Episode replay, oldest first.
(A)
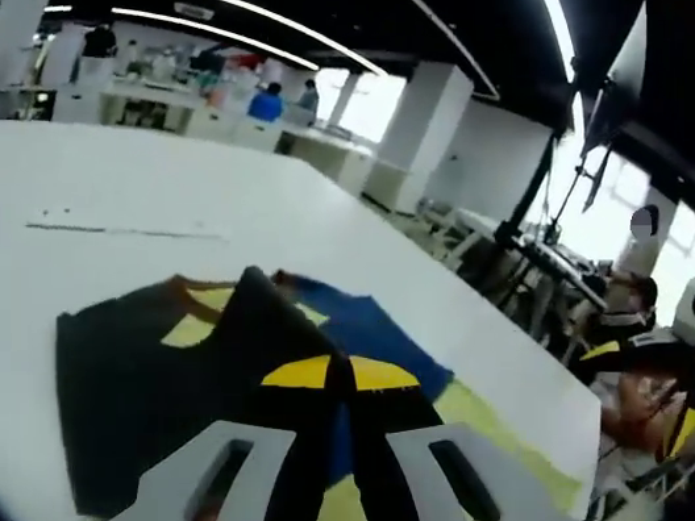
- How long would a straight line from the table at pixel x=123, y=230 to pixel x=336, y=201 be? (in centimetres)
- Looks like 51 cm.
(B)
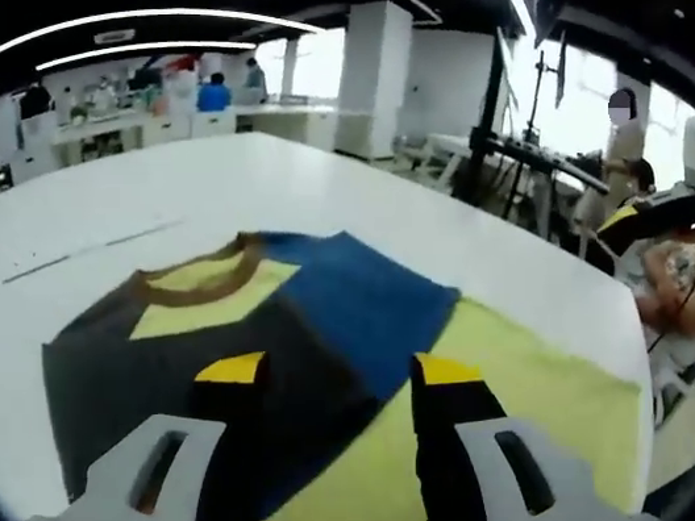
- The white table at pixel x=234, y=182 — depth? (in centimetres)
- The depth is 45 cm.
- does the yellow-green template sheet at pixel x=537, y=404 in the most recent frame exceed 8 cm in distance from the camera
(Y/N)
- Y.
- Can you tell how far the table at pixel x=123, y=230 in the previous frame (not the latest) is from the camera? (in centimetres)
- The table at pixel x=123, y=230 in the previous frame (not the latest) sits about 25 cm away.
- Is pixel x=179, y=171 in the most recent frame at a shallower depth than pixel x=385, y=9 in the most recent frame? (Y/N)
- Y.
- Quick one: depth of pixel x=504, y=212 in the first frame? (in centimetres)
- The depth is 365 cm.
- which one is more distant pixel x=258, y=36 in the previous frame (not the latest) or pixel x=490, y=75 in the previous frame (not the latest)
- The farther one is pixel x=258, y=36 in the previous frame (not the latest).
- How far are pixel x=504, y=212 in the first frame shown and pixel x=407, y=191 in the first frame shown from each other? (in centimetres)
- Roughly 153 cm.
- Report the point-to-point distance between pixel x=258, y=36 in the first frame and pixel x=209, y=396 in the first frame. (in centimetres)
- Estimated: 653 cm.
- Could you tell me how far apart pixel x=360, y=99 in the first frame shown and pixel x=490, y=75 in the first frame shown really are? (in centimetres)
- About 282 cm.
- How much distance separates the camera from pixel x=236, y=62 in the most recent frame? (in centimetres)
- It's roughly 478 cm from the lens.
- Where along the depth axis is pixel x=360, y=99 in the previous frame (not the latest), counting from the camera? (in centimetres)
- It's roughly 505 cm from the lens.
